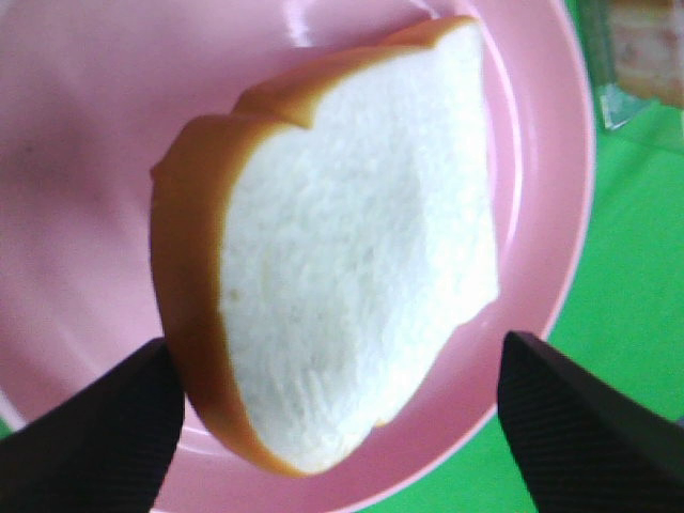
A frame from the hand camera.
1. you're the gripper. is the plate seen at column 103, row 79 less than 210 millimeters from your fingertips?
Yep
